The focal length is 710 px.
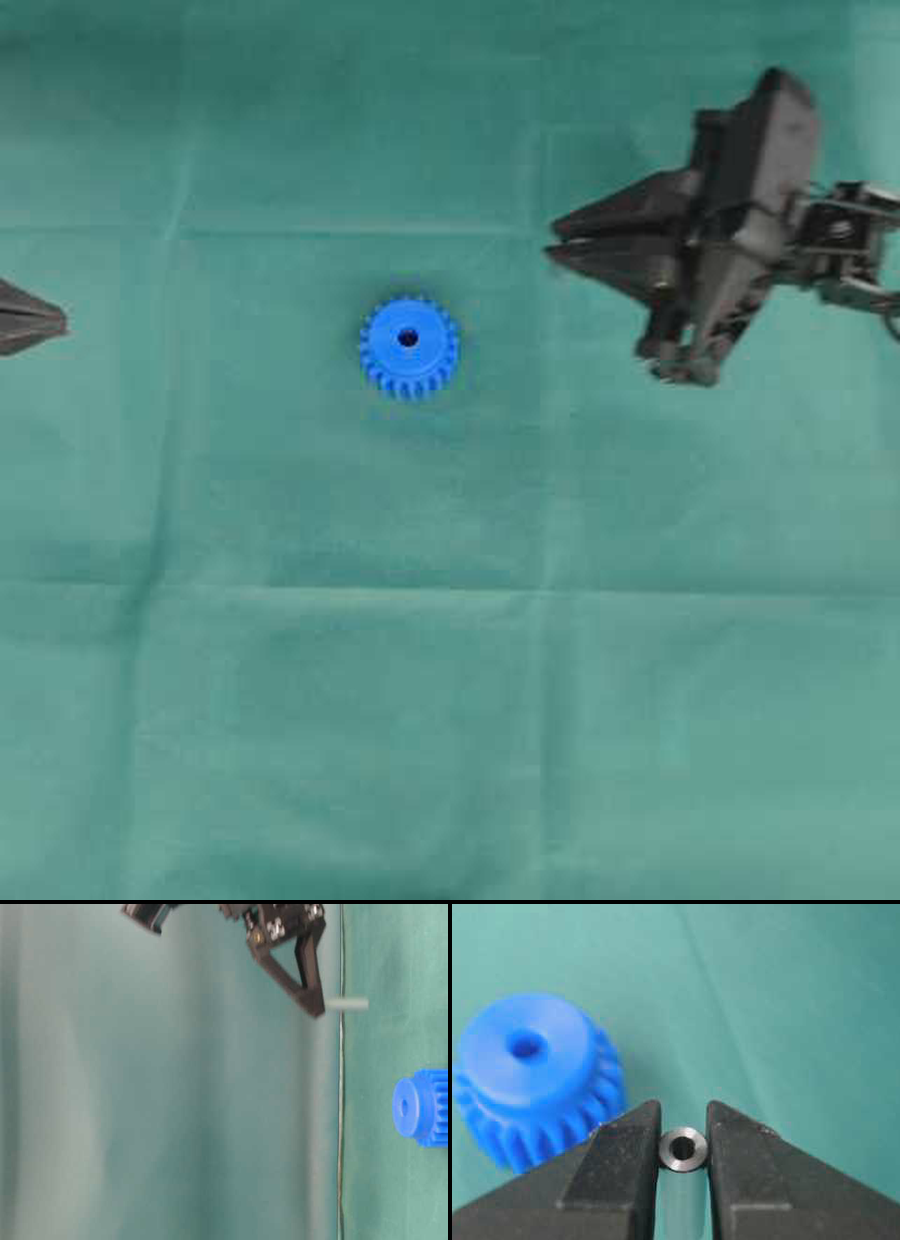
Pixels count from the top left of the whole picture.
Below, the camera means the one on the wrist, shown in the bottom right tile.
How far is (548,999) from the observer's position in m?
0.273

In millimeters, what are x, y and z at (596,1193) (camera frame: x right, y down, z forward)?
(-11, 17, 101)

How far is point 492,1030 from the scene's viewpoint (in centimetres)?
26.5

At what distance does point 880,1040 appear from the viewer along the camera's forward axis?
0.313 m

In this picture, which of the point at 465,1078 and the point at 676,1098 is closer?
the point at 465,1078

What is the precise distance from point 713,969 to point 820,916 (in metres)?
0.065

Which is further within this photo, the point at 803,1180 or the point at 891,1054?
the point at 891,1054

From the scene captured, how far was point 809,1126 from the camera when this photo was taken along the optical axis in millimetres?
289

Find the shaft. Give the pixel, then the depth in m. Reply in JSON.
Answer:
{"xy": [684, 1150], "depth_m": 0.144}

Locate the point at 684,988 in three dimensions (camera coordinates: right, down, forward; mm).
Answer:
(4, -39, 333)

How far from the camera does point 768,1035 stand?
316 millimetres

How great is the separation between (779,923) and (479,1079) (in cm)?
17.7

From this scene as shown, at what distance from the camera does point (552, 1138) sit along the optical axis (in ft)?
0.850

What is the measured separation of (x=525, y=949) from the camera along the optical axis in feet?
1.145

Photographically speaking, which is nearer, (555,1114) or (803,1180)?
(803,1180)

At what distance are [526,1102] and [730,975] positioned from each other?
130mm

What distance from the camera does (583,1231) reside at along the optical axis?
0.292ft

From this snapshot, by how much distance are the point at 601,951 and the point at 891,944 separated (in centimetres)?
14.1
